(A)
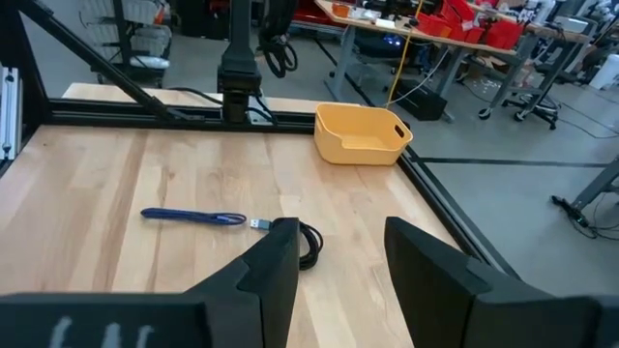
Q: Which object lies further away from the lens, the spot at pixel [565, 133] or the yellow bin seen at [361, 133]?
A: the spot at pixel [565, 133]
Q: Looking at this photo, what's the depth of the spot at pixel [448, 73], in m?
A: 3.16 m
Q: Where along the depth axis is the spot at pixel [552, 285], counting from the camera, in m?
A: 1.66 m
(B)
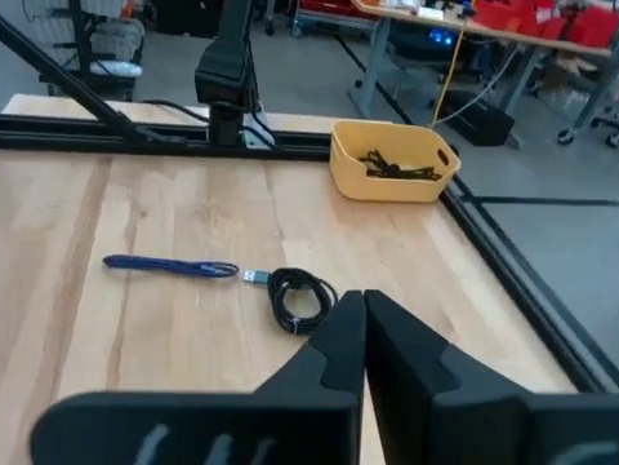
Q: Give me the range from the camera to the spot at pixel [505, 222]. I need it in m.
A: 2.22 m
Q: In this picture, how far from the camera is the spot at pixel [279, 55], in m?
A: 3.62 m
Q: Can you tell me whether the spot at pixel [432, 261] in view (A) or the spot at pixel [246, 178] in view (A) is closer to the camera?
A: the spot at pixel [432, 261] in view (A)
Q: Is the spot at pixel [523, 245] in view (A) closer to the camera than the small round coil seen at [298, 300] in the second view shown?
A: nope
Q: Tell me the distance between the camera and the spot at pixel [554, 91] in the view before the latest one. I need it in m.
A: 4.36 m
